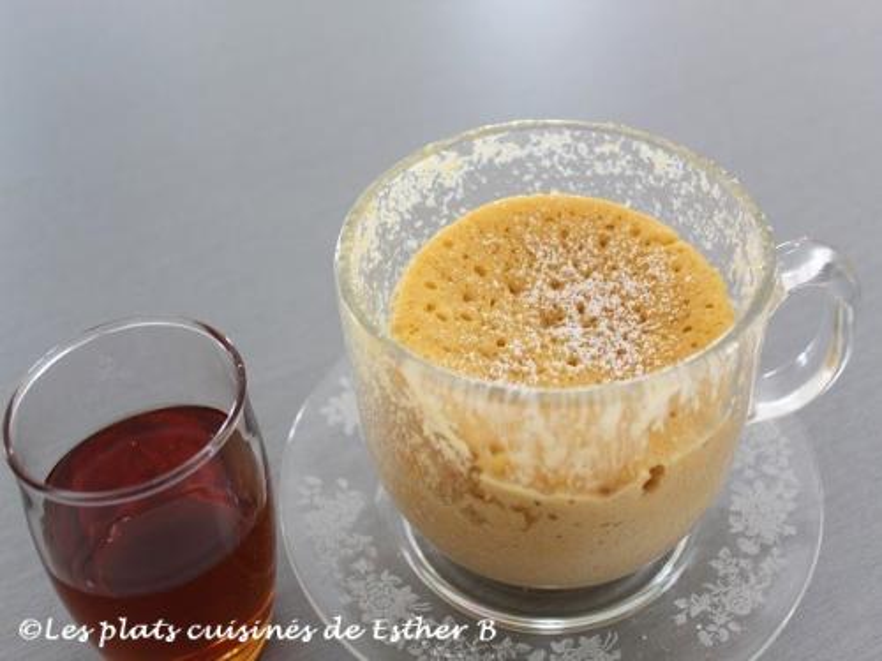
Q: Let me know the depth of the golden cake top.
A: Roughly 373 mm.
Q: Estimate depth: the mug handle.
A: Roughly 375 mm.
Q: How far are the golden cake top at 558,295 and the mug handle at 824,342 from each other?
A: Roughly 60 mm.
Q: Is the glass mug at 590,436 nearer the camera than point 699,270, or is it the reverse?
A: The glass mug at 590,436.
